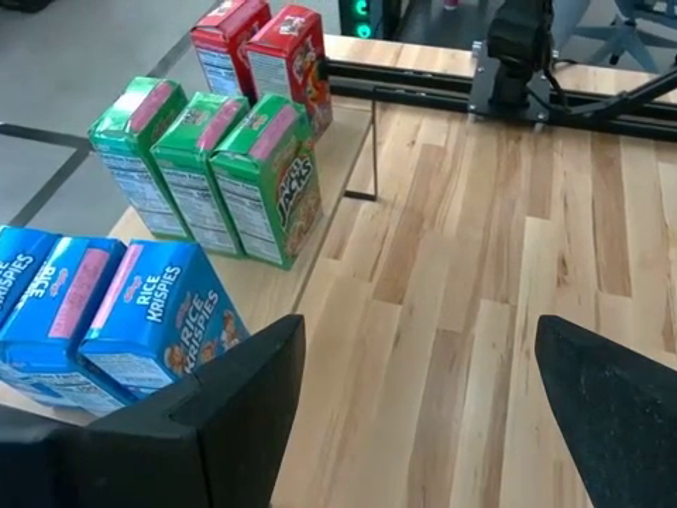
The Euclidean distance from the gripper fingertips to the green cereal box seen at x=261, y=162 is 23.2 cm.
The end effector points straight at the red box seen at x=227, y=76 after shifting 16.0 cm left and 7.0 cm up.
Measured against the claw, the blue cereal box seen at x=167, y=323 lies left.
Depth-wise, along the approach, the blue cereal box seen at x=167, y=323 lies in front of the fingers by 11.5 cm.
To be level with the red box seen at x=227, y=76, the gripper must still advance 36.5 cm.
